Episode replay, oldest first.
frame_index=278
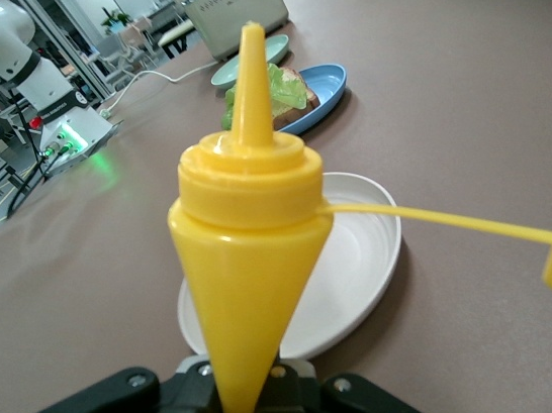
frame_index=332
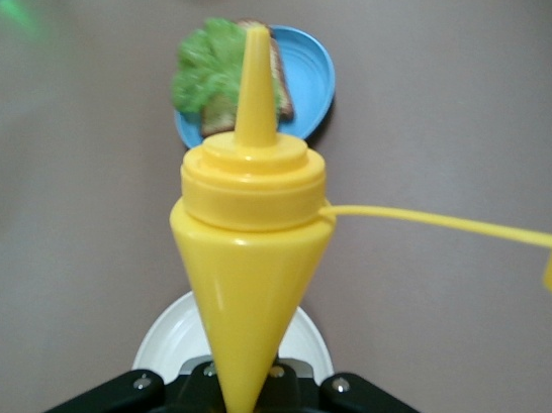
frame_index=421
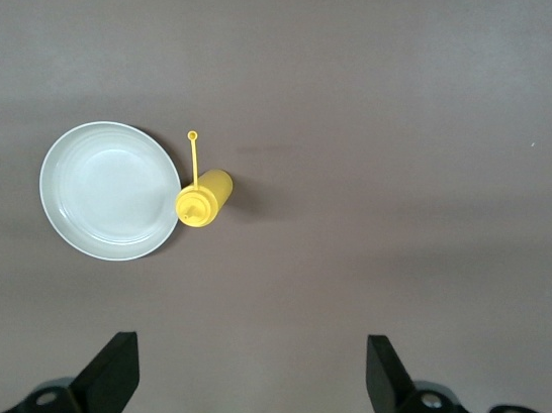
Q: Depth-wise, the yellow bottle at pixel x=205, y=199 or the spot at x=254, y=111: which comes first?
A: The yellow bottle at pixel x=205, y=199
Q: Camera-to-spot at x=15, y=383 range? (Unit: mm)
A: ~644 mm
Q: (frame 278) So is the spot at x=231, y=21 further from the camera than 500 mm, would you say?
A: Yes
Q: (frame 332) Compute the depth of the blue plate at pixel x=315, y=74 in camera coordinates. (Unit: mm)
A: ~451 mm
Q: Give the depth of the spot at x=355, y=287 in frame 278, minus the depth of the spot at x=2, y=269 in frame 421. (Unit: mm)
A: -317 mm
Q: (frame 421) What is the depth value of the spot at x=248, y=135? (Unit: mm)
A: ~547 mm
